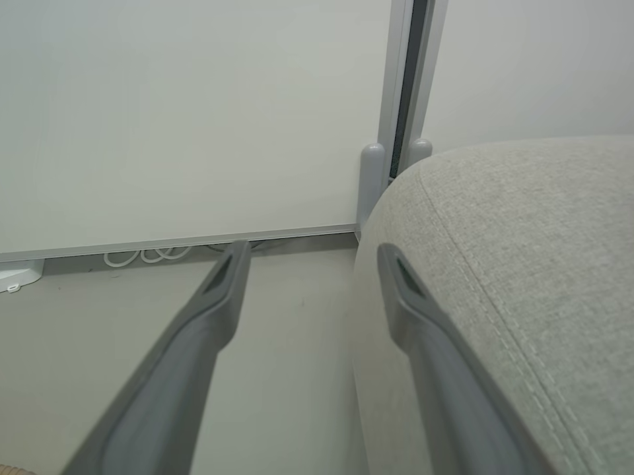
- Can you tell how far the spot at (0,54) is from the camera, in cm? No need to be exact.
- 38 cm.
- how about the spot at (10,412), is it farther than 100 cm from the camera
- No.
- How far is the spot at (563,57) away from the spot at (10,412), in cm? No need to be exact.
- 95 cm.
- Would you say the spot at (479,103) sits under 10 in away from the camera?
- No.
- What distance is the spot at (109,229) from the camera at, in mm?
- 560 mm.
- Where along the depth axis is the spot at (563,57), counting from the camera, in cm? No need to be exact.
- 47 cm.
